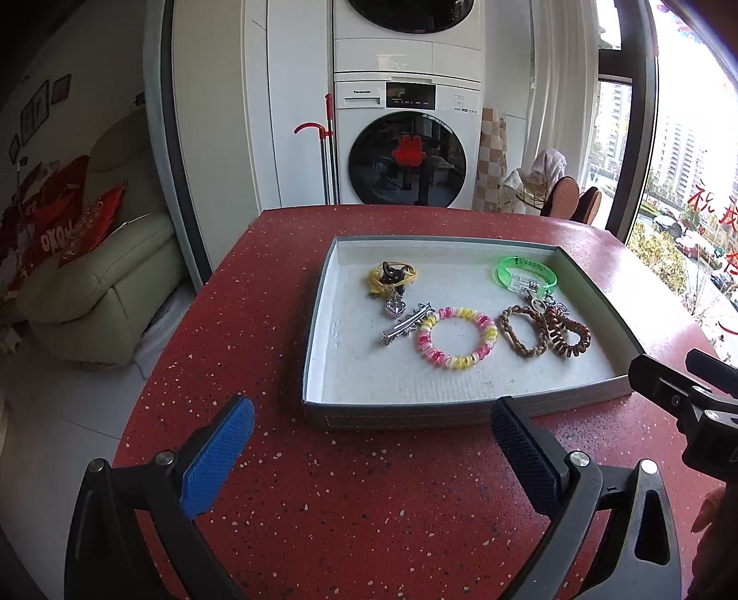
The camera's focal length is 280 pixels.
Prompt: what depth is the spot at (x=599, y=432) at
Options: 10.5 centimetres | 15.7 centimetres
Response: 15.7 centimetres

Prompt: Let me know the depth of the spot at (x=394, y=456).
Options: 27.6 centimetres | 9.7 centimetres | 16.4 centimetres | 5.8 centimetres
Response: 16.4 centimetres

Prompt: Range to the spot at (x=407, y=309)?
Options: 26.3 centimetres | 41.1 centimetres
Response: 26.3 centimetres

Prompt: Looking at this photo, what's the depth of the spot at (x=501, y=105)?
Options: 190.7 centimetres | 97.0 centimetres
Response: 97.0 centimetres

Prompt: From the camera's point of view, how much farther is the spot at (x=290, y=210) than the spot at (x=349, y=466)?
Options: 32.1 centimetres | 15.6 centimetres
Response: 32.1 centimetres

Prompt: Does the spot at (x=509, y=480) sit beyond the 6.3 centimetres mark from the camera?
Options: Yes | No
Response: Yes

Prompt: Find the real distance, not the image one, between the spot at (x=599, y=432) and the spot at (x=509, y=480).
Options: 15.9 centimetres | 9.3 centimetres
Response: 9.3 centimetres

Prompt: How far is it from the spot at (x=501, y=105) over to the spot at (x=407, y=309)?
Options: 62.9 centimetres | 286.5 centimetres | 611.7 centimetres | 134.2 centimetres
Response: 134.2 centimetres

